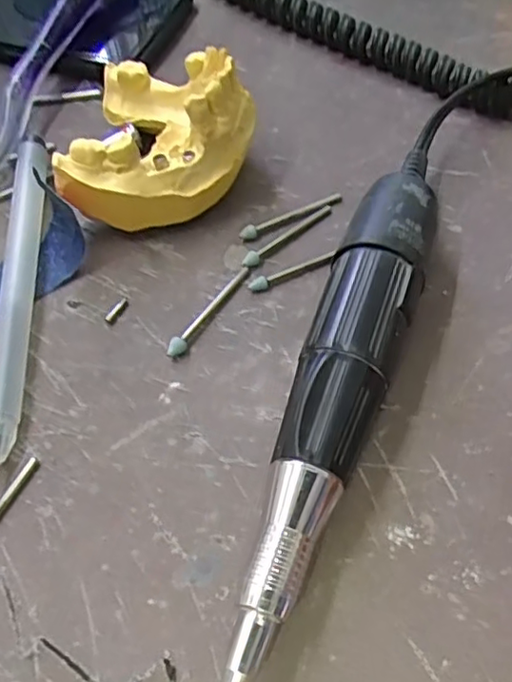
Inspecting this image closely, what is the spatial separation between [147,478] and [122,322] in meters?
0.056

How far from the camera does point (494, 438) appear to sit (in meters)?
0.169

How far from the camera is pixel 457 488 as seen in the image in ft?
0.528

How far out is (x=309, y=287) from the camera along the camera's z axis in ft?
0.680

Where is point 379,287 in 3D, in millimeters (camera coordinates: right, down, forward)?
(35, -15, 172)

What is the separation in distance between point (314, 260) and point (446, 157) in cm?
7.8

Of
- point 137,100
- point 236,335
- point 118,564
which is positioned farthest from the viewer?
point 137,100

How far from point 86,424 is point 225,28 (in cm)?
21.1

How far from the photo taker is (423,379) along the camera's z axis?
0.183m

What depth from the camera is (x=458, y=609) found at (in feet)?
0.465

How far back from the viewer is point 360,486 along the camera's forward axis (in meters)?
0.163

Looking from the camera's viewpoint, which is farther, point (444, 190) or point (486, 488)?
point (444, 190)

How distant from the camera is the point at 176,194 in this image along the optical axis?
21.3 centimetres

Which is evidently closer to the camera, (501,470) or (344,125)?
(501,470)

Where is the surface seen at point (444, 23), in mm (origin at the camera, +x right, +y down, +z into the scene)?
(92, -152, 306)

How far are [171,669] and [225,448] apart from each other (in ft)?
0.194

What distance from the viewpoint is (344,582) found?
0.147 metres

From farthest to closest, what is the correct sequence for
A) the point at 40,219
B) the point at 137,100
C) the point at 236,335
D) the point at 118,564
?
the point at 137,100, the point at 40,219, the point at 236,335, the point at 118,564

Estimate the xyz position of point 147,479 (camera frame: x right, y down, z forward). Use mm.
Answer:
(-30, 38, 169)

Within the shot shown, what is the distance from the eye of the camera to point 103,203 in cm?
21.0

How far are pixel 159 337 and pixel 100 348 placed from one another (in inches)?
0.71

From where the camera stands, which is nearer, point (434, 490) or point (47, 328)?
point (434, 490)

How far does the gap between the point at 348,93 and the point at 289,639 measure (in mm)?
221
